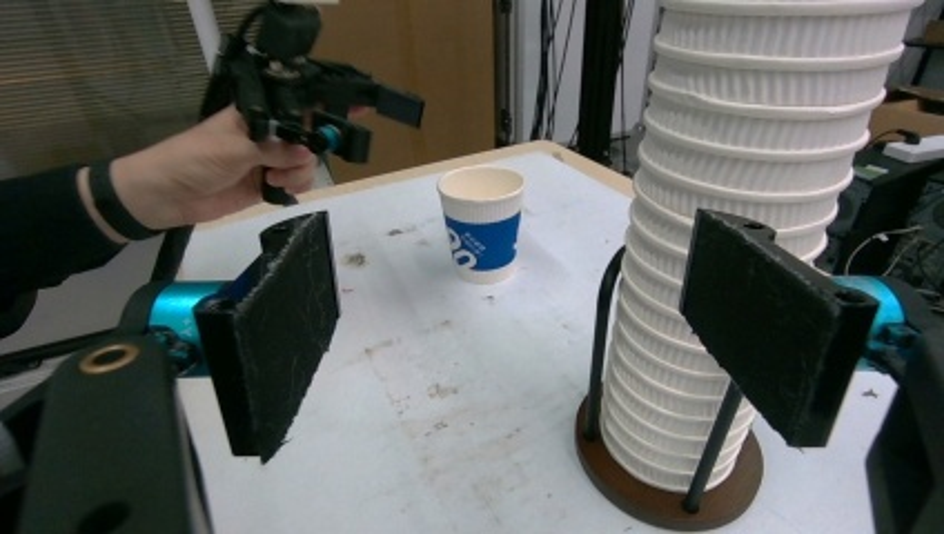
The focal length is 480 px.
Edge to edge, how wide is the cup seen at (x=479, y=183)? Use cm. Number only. 6.3
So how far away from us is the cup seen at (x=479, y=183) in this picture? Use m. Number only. 0.458
